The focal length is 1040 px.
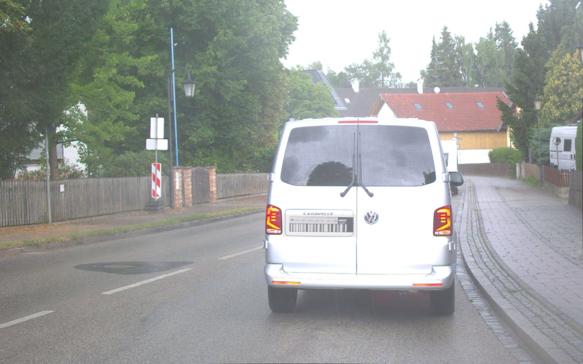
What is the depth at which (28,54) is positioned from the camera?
21740 mm

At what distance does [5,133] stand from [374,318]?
14.4 meters

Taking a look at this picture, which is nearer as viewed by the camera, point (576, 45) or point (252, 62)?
point (252, 62)

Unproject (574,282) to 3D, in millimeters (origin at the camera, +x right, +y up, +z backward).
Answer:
(3305, -1200, -12082)

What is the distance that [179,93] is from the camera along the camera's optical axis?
3945 cm

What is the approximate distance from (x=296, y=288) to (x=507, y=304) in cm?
195

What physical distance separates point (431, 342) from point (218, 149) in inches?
1278

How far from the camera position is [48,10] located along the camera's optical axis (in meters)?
21.6

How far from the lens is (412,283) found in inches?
371

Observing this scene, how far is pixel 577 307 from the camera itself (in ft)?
33.4

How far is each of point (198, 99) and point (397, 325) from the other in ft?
102

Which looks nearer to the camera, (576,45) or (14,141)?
(14,141)

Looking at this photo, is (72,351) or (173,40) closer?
(72,351)

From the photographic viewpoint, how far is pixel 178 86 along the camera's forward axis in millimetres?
39238

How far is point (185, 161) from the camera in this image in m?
40.5

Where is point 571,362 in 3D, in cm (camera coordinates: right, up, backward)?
(202, -131, -746)

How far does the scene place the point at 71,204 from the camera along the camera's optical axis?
82.2 ft

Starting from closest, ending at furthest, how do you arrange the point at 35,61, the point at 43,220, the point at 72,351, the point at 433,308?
the point at 72,351
the point at 433,308
the point at 35,61
the point at 43,220

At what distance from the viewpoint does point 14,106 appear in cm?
2218

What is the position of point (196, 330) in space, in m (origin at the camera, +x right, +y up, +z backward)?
(-0.86, -1.40, -9.64)

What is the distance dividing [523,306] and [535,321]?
3.08 feet

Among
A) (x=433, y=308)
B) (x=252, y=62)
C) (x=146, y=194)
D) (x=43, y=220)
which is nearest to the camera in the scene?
(x=433, y=308)

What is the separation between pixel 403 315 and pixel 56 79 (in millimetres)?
14724
